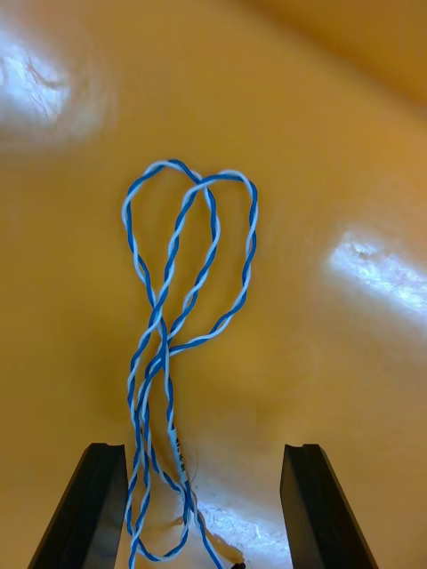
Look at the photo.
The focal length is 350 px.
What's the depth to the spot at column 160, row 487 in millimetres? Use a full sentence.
The camera sees the spot at column 160, row 487 at a depth of 120 millimeters.
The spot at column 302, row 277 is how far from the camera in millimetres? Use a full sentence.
From where the picture was taken, the spot at column 302, row 277 is about 106 millimeters away.
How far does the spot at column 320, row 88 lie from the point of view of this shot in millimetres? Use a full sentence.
Looking through the camera, the spot at column 320, row 88 is about 95 millimeters away.
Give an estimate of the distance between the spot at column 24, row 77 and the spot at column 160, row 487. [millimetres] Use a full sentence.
The actual distance between the spot at column 24, row 77 and the spot at column 160, row 487 is close to 132 millimeters.
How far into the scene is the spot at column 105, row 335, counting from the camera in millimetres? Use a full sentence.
The camera depth at the spot at column 105, row 335 is 108 millimeters.
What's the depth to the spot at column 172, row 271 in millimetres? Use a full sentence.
The depth of the spot at column 172, row 271 is 102 millimeters.
